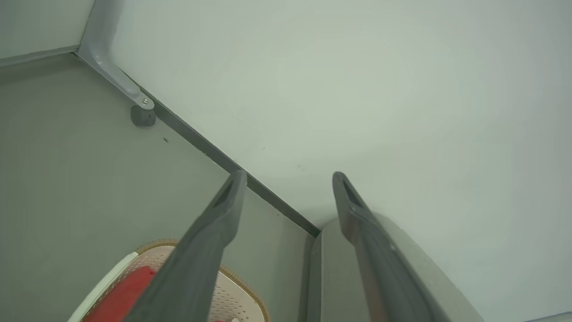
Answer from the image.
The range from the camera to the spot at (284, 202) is 0.82m.
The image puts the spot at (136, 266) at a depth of 0.36m.
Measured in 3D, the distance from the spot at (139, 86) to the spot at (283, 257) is 0.69m.
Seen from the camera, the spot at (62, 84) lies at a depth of 0.49m.
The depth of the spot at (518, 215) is 0.71m.
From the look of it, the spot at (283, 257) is 0.74m from the camera.
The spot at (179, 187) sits 0.59m from the camera.
